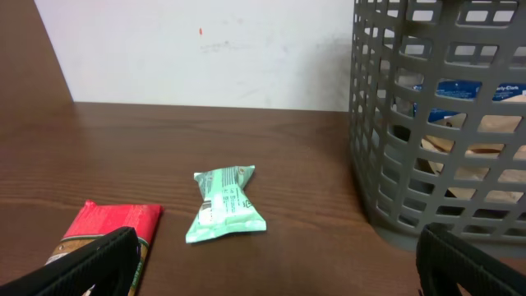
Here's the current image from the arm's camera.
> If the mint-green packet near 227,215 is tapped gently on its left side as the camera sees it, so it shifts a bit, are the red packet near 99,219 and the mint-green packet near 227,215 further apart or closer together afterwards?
further apart
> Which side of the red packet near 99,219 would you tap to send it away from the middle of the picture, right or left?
right
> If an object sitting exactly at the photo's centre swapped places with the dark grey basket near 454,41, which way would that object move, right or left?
right
